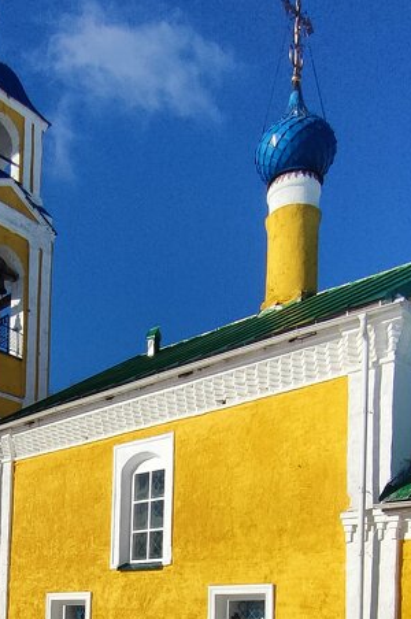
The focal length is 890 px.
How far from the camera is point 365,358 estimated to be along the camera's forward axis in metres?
9.45

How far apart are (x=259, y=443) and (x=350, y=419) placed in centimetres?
129

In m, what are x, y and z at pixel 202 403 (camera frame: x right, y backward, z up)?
(-0.04, -11.19, -1.19)

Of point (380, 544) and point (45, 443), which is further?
point (45, 443)

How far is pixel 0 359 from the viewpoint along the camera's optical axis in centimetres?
1950

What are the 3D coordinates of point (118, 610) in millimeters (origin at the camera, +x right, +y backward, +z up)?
(-1152, -11568, -3990)

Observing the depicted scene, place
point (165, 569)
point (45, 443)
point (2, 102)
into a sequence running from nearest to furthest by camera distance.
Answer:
point (165, 569) → point (45, 443) → point (2, 102)

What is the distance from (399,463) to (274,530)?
1.64 m

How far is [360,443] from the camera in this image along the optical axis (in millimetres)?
9245

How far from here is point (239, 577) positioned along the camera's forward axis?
10.1 metres

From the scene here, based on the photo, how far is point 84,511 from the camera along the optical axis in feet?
41.0

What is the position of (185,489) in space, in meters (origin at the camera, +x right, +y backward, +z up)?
(-0.25, -11.09, -2.27)

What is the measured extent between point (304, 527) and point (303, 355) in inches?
75.5

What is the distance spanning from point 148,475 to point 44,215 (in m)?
10.5

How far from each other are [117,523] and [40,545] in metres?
1.87

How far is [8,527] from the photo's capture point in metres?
13.8

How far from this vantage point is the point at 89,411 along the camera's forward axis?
12654 mm

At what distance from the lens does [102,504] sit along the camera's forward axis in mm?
12258

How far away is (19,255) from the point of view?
2038cm

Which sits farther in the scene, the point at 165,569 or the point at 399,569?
the point at 165,569

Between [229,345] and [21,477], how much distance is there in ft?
15.8

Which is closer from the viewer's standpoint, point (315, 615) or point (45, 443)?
point (315, 615)

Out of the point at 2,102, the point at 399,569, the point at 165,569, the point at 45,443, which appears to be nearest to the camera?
the point at 399,569
